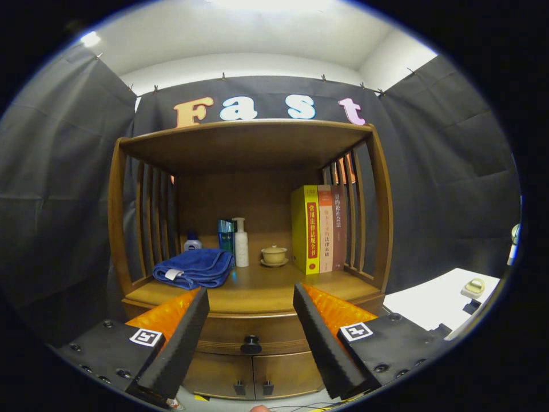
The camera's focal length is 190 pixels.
Q1. For this photo, is the tabletop @ [255, 292] or the drawer @ [250, 331] closer to the camera?
A1. That's the drawer.

Q2. Need the closer of the spot at [236, 322] and the spot at [88, 232] to the camera.
A2. I'd say the spot at [236, 322].

Q3. Please give distance of the drawer @ [250, 331] from the tabletop @ [255, 292].
A3. It comes to 113 millimetres.

Q4. how far the spot at [266, 245] from the spot at [88, 232]
A4. roughly 776 millimetres

Q5. When you look at this photo, can you tell me which of the two, the spot at [348, 151] or the spot at [116, 211], is positioned farther away from the camera that took it?
A5. The spot at [348, 151] sits farther back.

